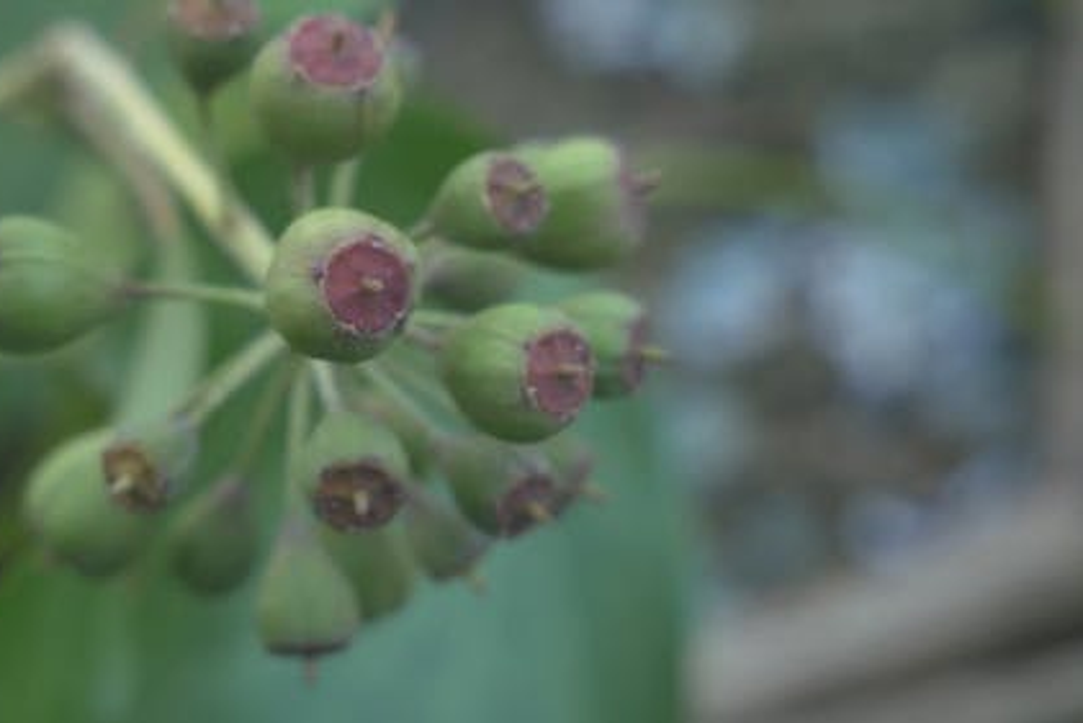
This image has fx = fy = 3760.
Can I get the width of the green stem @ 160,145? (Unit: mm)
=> About 2 millimetres.
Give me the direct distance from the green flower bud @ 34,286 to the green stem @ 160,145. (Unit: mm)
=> About 25 millimetres.
